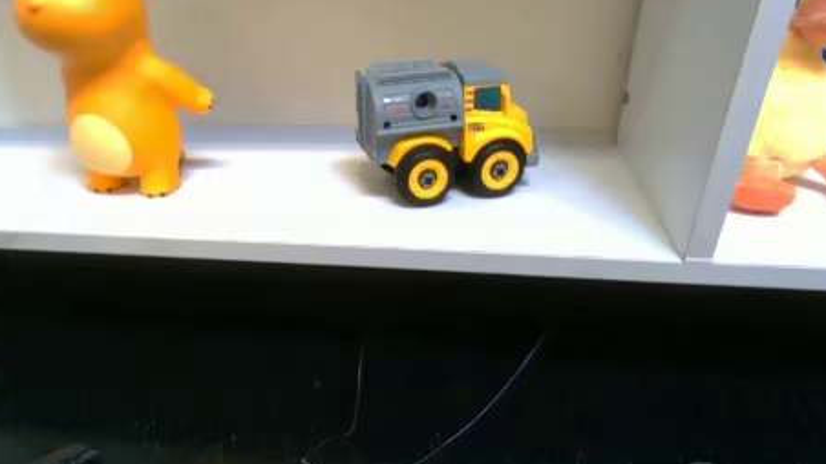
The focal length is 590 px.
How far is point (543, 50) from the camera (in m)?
0.41
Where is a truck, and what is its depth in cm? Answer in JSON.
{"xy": [444, 126], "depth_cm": 31.6}
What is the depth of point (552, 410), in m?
0.32
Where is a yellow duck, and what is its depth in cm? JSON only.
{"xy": [801, 116], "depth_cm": 31.0}
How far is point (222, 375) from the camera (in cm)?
36.1
